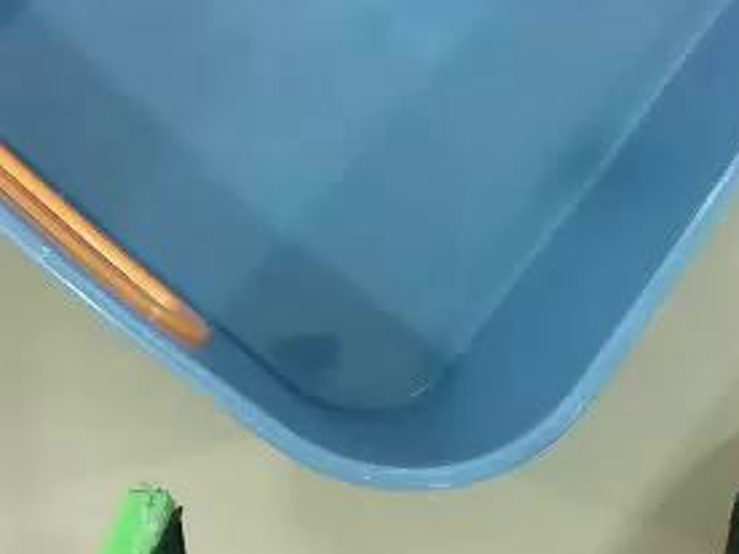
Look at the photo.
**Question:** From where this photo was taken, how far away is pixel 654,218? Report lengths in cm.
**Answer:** 18.8

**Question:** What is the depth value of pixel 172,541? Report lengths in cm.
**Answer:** 12.6

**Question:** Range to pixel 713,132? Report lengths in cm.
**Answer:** 19.0

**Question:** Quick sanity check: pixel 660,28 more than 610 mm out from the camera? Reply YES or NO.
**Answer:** NO.

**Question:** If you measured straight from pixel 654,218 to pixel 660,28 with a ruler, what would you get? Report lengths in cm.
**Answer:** 9.9

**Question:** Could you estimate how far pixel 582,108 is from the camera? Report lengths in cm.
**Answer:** 25.7

